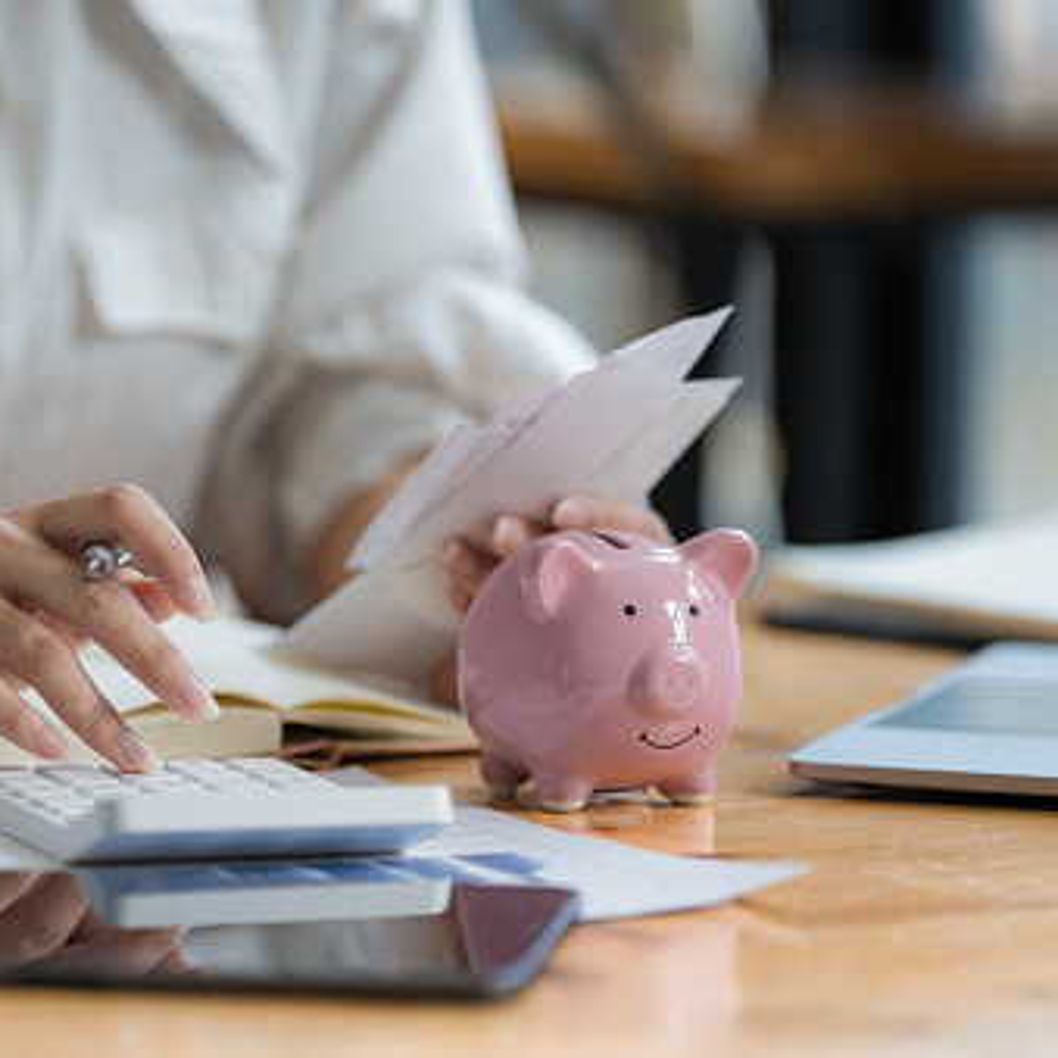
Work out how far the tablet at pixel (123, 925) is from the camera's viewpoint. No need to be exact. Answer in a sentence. Along the camera's viewing axis, the tablet at pixel (123, 925) is 801 mm out.
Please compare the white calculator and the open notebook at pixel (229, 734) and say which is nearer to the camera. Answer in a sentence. The white calculator and the open notebook at pixel (229, 734) differ in depth, and the closer of them is the white calculator.
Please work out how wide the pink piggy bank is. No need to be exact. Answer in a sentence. The physical width of the pink piggy bank comes out to 95 mm.
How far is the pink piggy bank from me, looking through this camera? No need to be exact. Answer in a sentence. The z-distance from the camera to the pink piggy bank is 955 mm.
